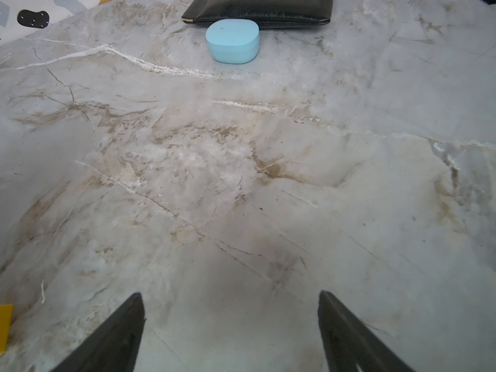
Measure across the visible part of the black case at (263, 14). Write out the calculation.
Physical span ~ 17.6 cm
Edge pixels: (183, 14), (330, 14)
Span in pixels = 330 - 183 = 147 px
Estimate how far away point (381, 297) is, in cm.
13.7
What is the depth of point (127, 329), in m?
0.080
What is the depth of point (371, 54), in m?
0.214
